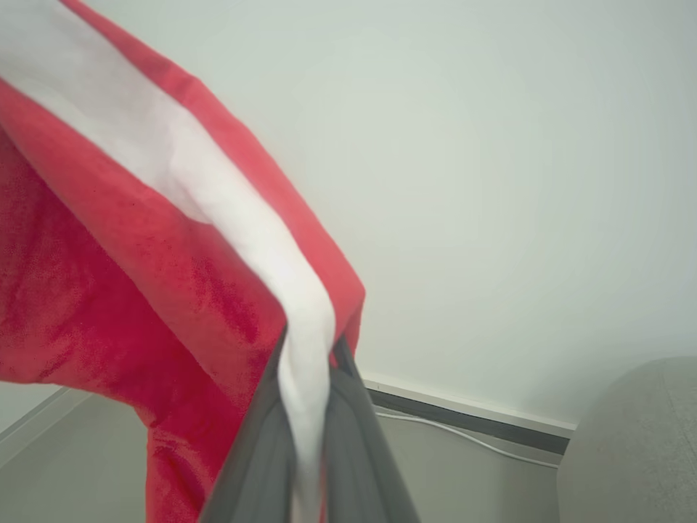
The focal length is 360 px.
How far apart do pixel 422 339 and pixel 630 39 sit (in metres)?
0.49

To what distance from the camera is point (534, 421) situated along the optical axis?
667mm

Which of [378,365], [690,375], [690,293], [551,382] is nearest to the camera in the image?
[690,375]

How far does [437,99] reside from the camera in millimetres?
503

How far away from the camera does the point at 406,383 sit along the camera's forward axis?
732 millimetres

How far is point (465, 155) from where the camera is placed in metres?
0.52

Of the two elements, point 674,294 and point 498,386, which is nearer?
point 674,294

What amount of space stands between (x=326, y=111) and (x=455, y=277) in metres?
0.33

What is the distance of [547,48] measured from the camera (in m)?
0.45

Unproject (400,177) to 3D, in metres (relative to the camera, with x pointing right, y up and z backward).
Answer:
(0.076, 0.125, -0.562)

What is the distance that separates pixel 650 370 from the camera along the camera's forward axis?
0.43m

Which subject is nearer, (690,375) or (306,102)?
(690,375)

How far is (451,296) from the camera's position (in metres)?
0.62

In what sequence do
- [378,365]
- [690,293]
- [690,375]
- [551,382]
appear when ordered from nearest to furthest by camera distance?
[690,375], [690,293], [551,382], [378,365]

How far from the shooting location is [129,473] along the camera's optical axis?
61.9cm

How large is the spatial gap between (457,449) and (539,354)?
245 millimetres

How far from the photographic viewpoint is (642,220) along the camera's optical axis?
484mm

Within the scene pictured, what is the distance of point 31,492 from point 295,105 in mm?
864

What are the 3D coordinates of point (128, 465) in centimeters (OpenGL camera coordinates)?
(-44.1, -41.0, -63.7)

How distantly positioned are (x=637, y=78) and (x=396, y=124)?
26.9 centimetres

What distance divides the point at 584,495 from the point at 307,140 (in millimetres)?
603

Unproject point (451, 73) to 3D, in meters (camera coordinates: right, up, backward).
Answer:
(0.128, 0.237, -0.486)
